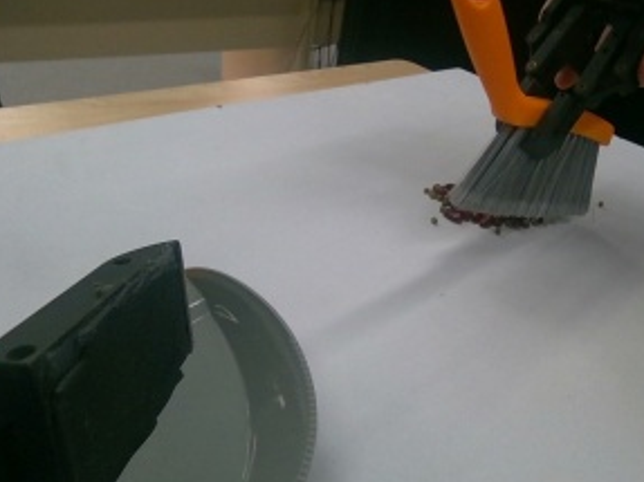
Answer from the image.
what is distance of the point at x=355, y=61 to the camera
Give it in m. 1.531 meters
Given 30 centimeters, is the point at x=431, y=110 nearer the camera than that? no
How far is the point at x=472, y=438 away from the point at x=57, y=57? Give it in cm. 158.8 centimeters
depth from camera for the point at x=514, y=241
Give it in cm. 33.7 centimeters
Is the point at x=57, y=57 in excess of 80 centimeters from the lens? yes
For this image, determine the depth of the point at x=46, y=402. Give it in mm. 58 millimeters
